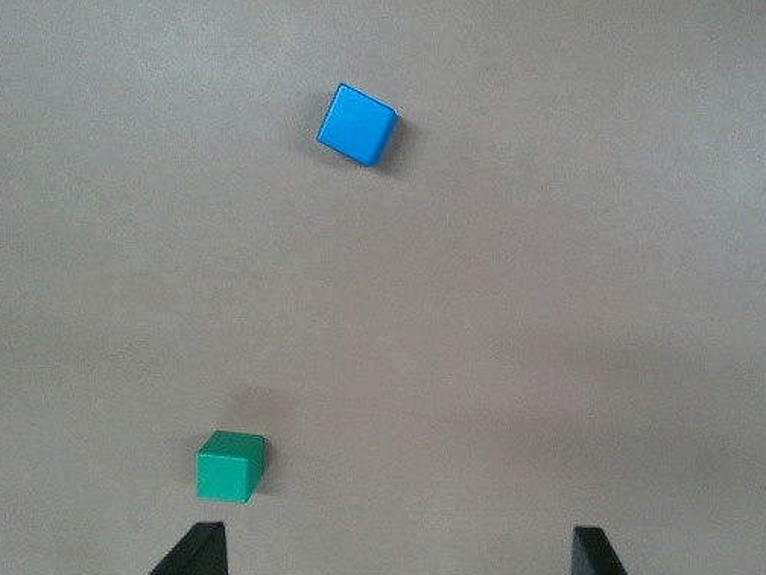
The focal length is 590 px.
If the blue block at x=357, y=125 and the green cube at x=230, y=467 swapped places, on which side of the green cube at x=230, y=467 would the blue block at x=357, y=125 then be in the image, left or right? Left
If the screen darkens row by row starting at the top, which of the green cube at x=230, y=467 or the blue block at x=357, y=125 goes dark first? The blue block
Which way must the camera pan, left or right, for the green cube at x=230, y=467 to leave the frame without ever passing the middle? Right
